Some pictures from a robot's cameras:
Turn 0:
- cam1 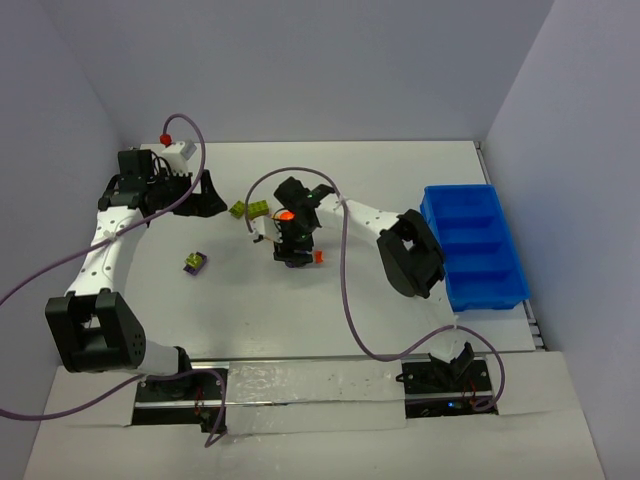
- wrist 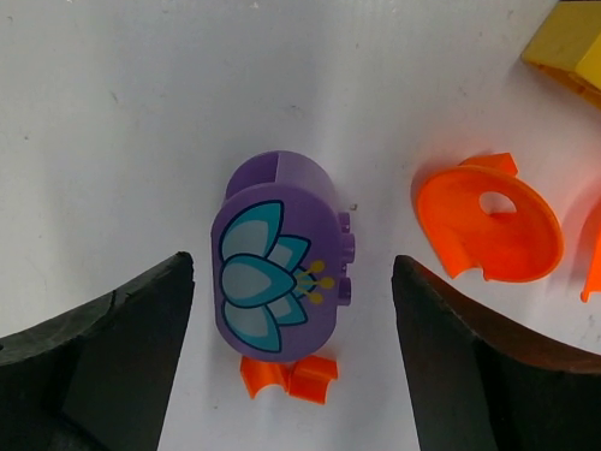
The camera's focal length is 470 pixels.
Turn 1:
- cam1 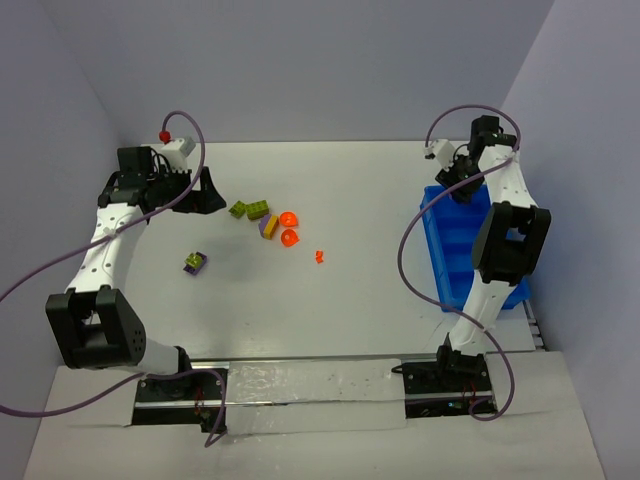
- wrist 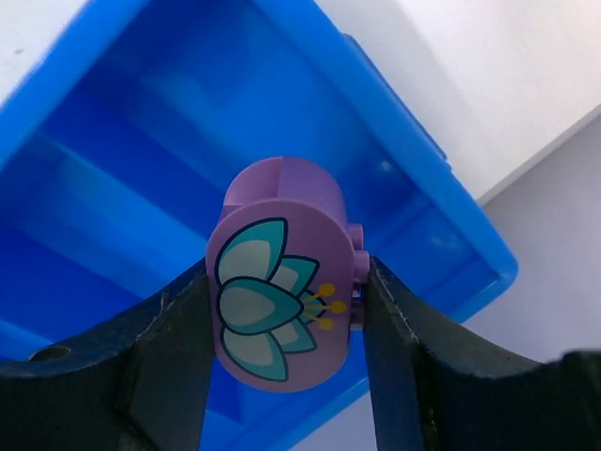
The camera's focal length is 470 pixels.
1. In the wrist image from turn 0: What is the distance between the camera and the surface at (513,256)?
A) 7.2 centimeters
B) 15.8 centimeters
B
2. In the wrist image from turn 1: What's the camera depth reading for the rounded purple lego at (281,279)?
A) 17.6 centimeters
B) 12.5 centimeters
B
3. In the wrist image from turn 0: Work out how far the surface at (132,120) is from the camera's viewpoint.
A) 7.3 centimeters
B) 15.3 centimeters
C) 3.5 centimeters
B
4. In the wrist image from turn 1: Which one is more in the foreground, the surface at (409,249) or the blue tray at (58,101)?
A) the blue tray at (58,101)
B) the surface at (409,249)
A
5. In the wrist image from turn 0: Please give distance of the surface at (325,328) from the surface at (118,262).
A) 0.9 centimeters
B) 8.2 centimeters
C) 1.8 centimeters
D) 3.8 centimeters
B
